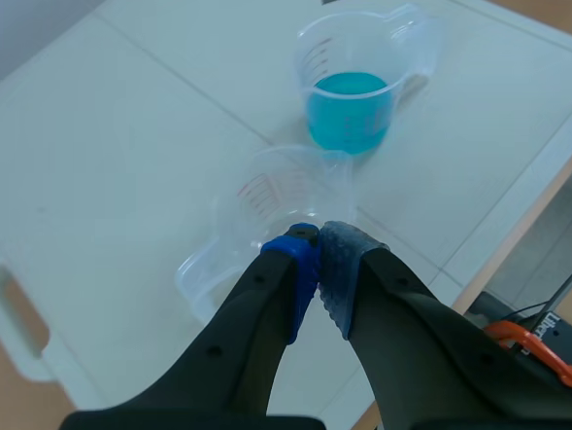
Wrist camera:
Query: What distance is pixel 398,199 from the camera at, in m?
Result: Around 0.329 metres.
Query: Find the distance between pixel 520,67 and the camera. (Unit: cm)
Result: Around 36.8 centimetres.
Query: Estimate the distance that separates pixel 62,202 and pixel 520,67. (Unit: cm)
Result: Around 47.0 centimetres.
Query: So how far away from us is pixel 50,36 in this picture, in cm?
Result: Around 60.5 centimetres.
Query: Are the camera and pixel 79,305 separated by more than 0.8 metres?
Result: No.
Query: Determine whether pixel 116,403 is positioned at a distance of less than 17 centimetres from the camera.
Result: No.
